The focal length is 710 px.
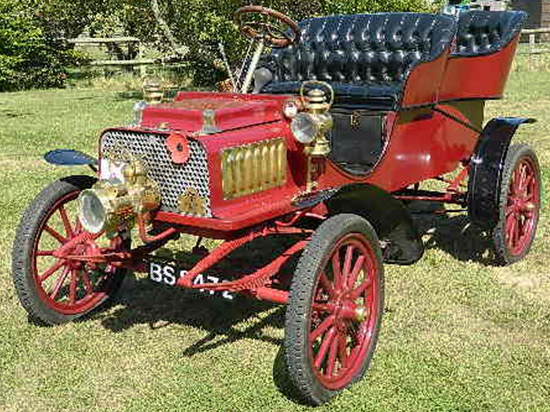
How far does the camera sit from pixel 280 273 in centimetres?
478

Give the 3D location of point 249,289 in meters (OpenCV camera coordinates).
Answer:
(-0.12, 0.40, 3.38)

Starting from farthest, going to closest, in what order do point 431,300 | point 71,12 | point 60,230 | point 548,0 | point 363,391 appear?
point 548,0 → point 71,12 → point 60,230 → point 431,300 → point 363,391

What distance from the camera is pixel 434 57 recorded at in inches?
174

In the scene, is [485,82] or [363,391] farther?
[485,82]

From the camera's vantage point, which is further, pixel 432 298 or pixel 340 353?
pixel 432 298

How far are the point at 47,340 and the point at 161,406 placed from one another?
99cm

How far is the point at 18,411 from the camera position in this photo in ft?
10.9

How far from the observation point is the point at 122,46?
22.7 metres

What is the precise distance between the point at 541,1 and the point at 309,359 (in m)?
48.0

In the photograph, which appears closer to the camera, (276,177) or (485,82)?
(276,177)

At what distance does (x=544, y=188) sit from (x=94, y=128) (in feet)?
22.6

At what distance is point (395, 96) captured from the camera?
4323 millimetres

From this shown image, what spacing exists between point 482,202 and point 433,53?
103 centimetres

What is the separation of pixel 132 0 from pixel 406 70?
9896mm

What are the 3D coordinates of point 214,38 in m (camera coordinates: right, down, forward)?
(-1.22, -3.39, 14.31)

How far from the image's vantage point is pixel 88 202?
10.9 ft

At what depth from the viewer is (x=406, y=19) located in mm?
5253

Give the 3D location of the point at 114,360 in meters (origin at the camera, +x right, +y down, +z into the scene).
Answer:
(-0.85, 0.82, 3.77)

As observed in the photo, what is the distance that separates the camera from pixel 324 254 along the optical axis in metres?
3.16

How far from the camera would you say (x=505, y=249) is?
4.85 m

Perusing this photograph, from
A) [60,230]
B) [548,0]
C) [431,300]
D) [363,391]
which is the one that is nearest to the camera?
[363,391]

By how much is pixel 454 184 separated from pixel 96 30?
1769 cm
